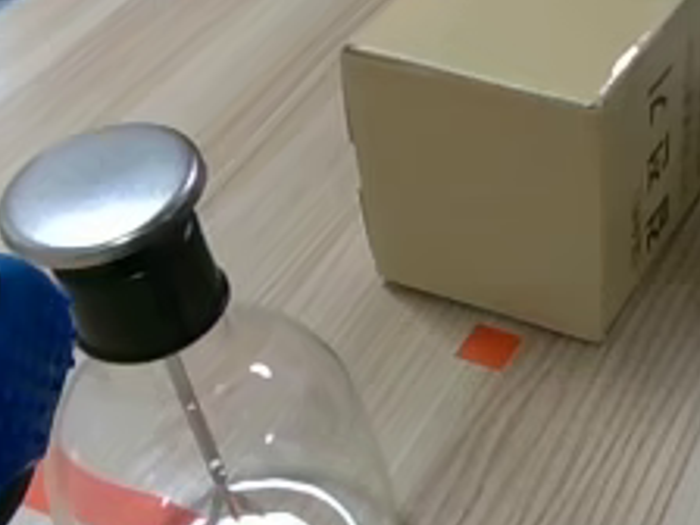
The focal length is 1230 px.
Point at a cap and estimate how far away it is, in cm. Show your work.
Location: (98, 210)
Opposite edges: (72, 137), (177, 347)
Apparent span = √((177 − 72)² + (347 − 137)²) = 235 px
Actual span ≈ 5.8 cm
Distance = focal length × actual span / apparent span = 1230 × 5.8 / 235 = 30.4 cm
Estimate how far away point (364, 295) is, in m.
0.482
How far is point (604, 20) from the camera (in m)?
0.414
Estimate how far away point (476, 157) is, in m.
0.418
